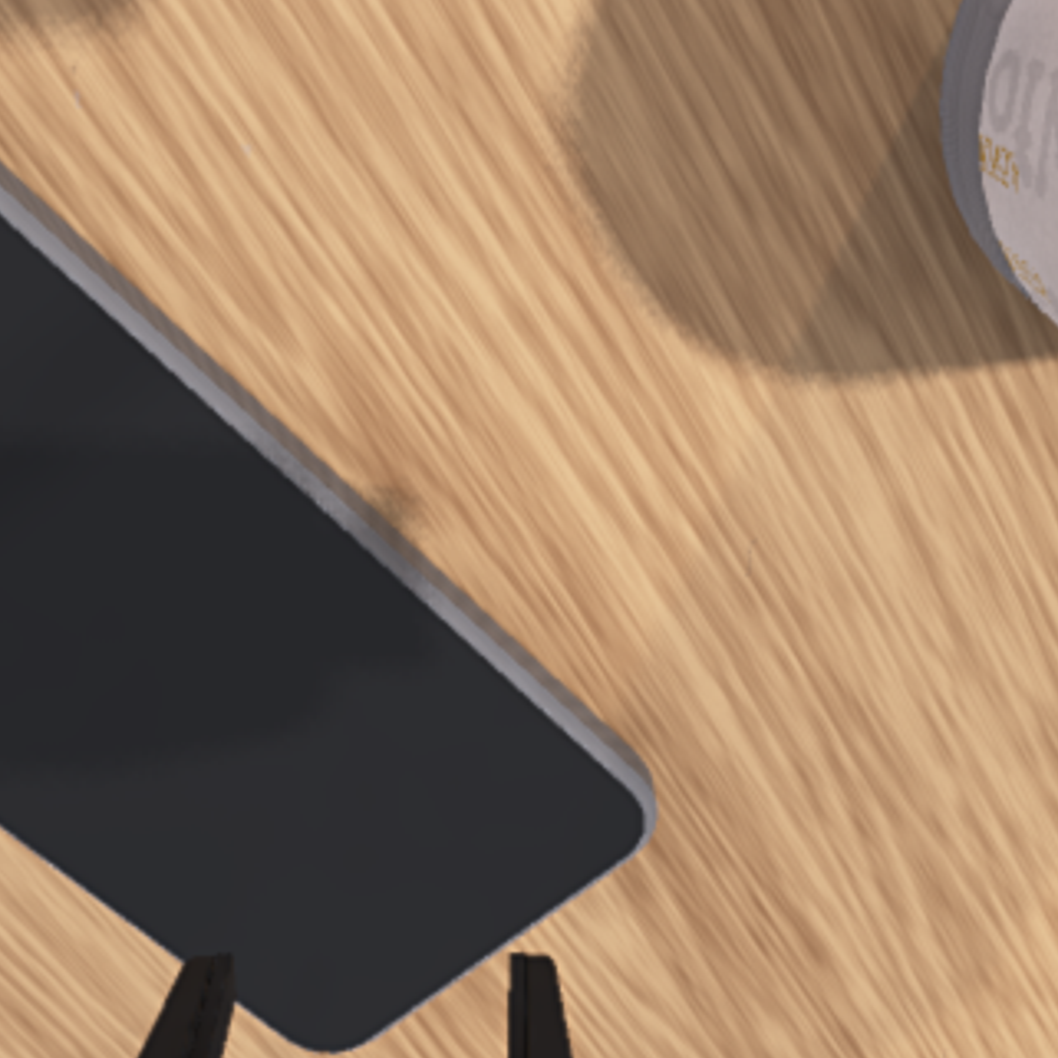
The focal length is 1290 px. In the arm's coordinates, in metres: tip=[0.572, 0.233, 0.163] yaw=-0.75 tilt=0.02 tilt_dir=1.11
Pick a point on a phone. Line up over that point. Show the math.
Phone: pixel (64, 558)
Going straight down, the gripper lands at: (437, 483)
Gap right in the image ≈ -0.048 m
Gap up in the image ≈ -0.008 m
Image right, in the arm's axes = (cos(yaw), sin(yaw)) = (cos(-0.75), sin(-0.75)) = (0.732, -0.682)
Image up, in the arm's axes = (-sin(yaw), cos(yaw)) = (0.682, 0.732)
Move = gap right × image right + gap up × image up = -0.048 × (0.732, -0.682) + (-0.008) × (0.682, 0.732) = (-0.041, 0.027) m
Goal = tip + move = (0.572, 0.233) + (-0.041, 0.027) = (0.531, 0.260) m
Distance to move = √((-0.041)² + 0.027²) = 0.049 m
Lined up before moving (within 0.02 m)? 0.049 ≥ 0.02, so no
